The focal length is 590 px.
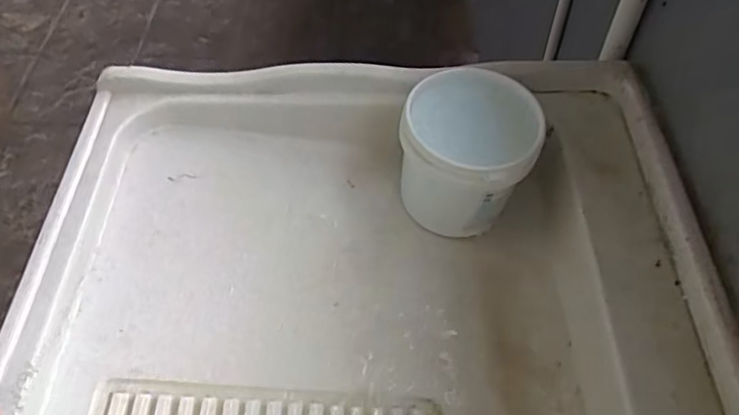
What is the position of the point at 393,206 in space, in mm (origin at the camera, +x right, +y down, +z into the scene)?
(26, -1, 624)

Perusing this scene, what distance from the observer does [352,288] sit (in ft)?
1.80

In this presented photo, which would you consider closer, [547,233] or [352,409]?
[352,409]

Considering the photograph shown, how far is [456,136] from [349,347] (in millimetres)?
211

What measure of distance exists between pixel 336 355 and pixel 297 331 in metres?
0.04

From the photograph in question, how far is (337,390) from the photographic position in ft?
1.63

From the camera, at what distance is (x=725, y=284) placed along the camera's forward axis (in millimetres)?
440

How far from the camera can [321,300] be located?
1.770 ft

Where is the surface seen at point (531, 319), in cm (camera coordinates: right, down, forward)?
(15.0, 10.3, 54.2)

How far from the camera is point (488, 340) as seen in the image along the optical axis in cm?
53.5

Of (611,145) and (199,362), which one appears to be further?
(611,145)

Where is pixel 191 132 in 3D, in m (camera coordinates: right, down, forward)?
(-0.193, -0.081, 0.633)

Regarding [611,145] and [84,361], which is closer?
[84,361]

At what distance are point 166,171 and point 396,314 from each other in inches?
10.84

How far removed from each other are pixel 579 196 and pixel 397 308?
207 millimetres

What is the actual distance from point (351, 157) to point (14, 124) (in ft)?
4.69

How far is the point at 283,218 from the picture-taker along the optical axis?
1.922 ft

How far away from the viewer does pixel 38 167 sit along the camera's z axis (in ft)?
5.12

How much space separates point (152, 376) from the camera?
480 millimetres

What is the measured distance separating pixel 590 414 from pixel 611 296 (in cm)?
10.1

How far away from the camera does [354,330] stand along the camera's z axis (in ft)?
1.74
